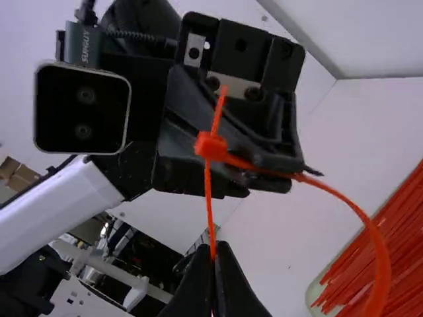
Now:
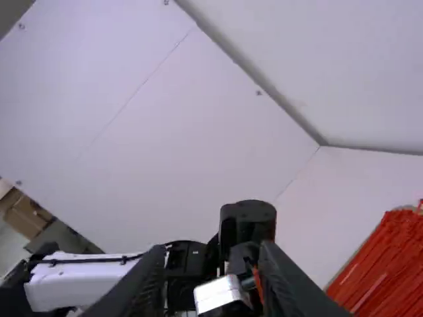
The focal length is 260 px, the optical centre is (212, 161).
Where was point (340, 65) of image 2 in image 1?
out of view
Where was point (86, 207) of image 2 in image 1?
hidden
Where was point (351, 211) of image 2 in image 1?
[382, 150]
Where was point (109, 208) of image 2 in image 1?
hidden
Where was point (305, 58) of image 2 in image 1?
out of view
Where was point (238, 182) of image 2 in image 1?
hidden
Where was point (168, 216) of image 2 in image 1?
hidden
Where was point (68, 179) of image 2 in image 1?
hidden
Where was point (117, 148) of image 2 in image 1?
hidden
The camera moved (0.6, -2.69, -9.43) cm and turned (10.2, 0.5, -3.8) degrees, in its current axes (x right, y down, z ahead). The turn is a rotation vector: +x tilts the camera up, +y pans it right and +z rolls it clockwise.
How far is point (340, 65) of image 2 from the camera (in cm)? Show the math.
Match in image 1: out of view, so can't triangulate
Estimated depth ≈ 56.9 cm
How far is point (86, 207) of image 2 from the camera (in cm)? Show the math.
Match in image 1: hidden, so can't triangulate
Estimated depth ≈ 83.9 cm
